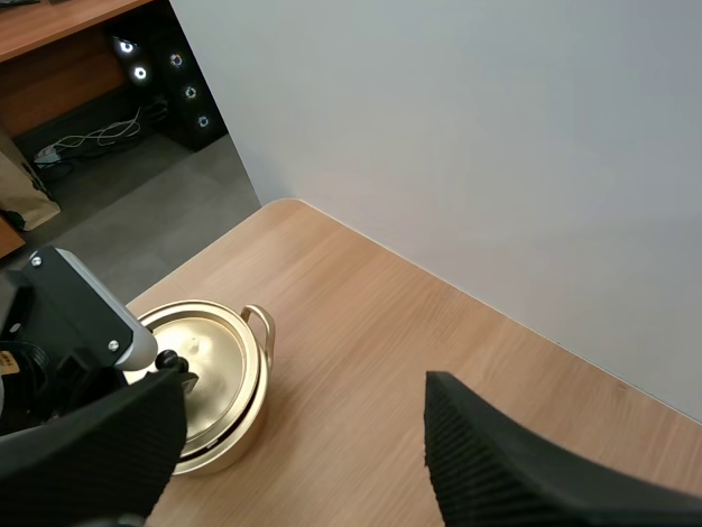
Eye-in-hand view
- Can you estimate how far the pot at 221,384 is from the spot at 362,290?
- 222 millimeters
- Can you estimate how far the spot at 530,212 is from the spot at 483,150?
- 71 millimeters
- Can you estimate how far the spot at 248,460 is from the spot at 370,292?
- 248 millimeters
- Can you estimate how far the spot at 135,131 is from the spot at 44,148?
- 488 millimeters
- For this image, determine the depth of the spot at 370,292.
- 573 millimeters
